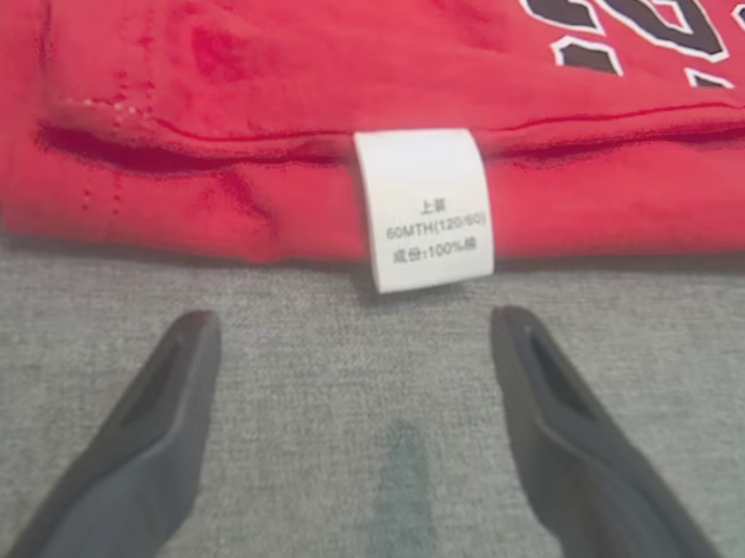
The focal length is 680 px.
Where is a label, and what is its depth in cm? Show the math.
Position in the image: (419, 164)
Edges: (416, 131), (437, 283)
Apparent size = √((437 − 416)² + (283 − 131)²) = 153 px
Real size ≈ 3.0 cm
Distance from the camera = focal length × real size / apparent size = 680 × 3.0 / 153 = 13.3 cm
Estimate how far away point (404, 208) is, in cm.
12.9
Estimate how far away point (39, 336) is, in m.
0.11
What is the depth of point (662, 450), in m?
0.15
